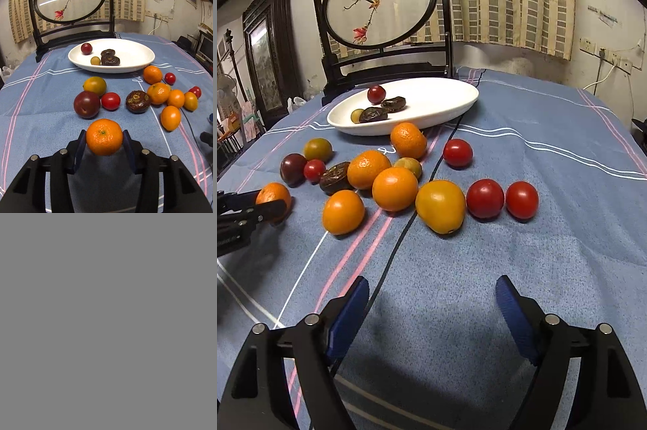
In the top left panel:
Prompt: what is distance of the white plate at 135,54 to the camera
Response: ~0.292 m

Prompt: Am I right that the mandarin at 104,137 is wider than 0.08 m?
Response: no

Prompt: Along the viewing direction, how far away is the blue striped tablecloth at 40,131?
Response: ~0.143 m

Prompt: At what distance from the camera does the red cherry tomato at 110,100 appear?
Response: ~0.154 m

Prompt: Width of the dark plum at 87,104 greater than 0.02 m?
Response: yes

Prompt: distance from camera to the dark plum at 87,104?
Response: ~0.139 m

